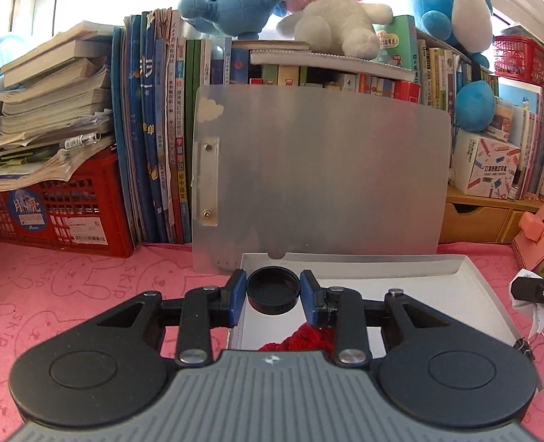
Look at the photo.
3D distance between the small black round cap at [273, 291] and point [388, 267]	8.0 in
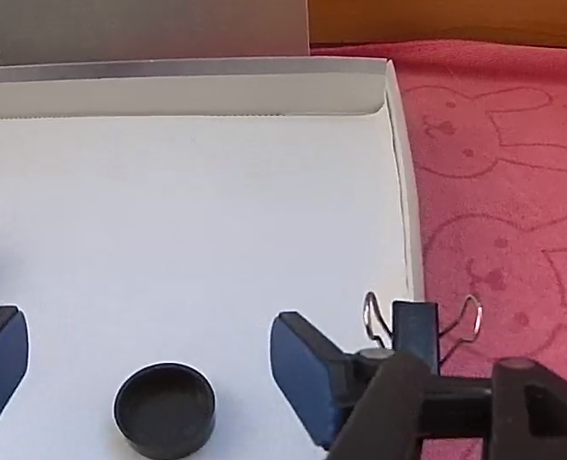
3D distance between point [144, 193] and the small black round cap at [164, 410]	4.8 in
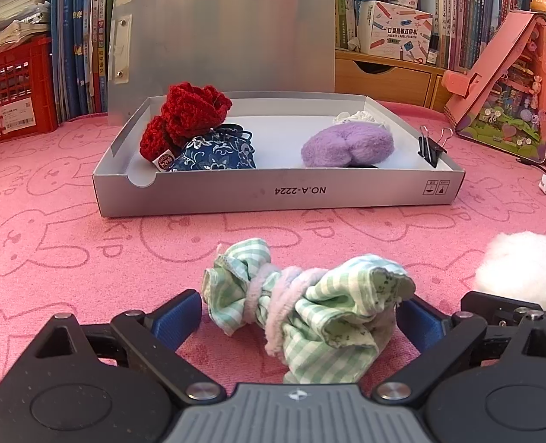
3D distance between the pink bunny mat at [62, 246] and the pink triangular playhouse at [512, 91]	23.2 in
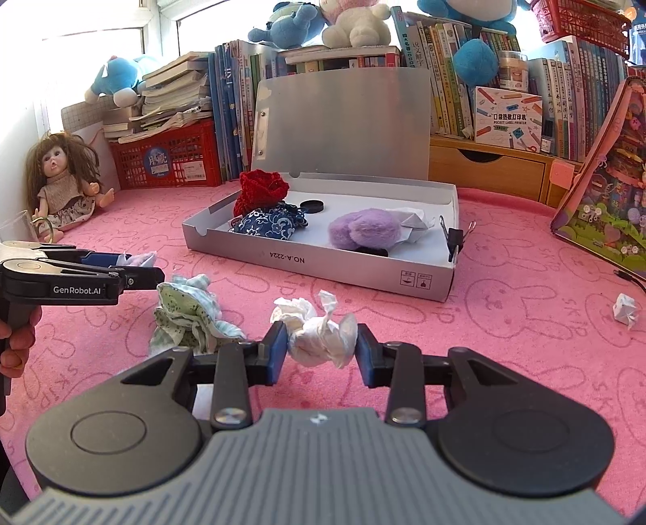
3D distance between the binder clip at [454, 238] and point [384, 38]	16.8 in
